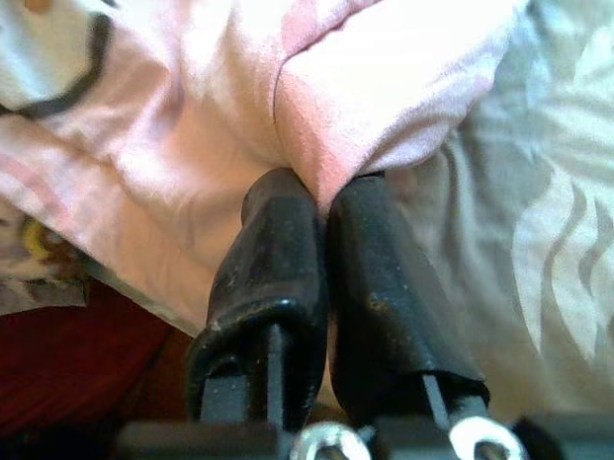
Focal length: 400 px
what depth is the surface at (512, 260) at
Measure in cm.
The depth is 19.0cm.
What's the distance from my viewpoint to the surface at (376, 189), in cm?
6.9cm, roughly.
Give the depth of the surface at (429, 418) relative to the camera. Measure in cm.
The depth is 6.6cm.
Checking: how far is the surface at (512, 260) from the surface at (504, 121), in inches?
About 2.9in apart.
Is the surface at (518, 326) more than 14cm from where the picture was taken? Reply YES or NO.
YES
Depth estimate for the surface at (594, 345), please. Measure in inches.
Its depth is about 7.0in.
